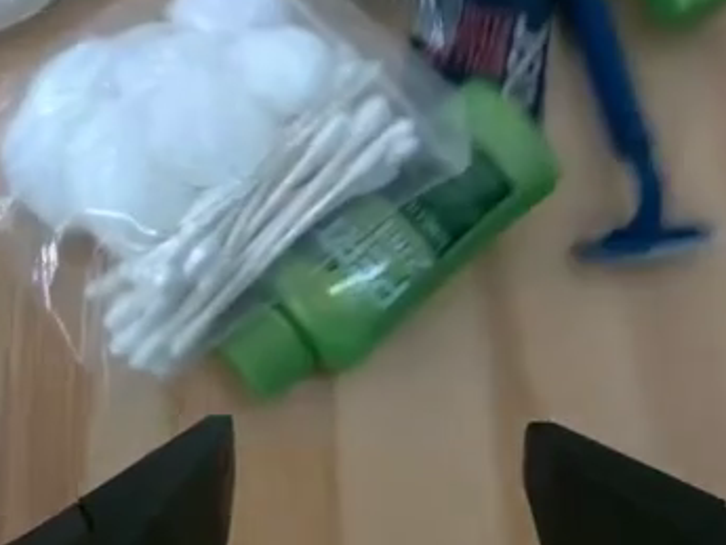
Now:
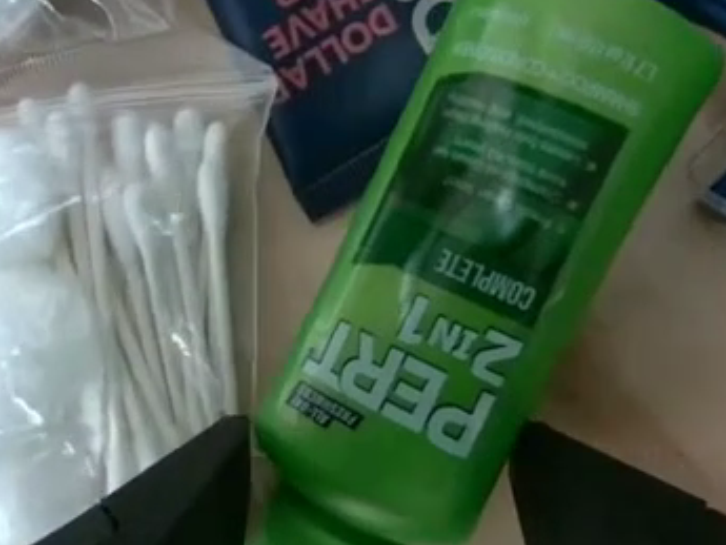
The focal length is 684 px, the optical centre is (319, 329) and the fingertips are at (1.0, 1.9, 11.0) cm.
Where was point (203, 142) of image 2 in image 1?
[398, 141]
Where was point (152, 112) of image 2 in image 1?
[390, 106]
